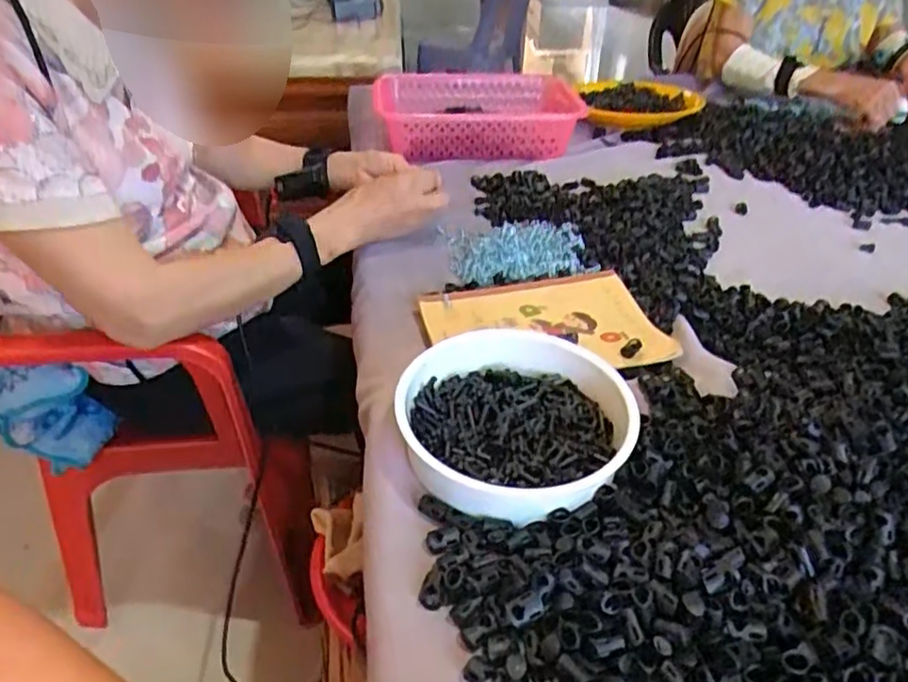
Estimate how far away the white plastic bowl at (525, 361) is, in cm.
46.0
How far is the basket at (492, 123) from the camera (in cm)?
102.1
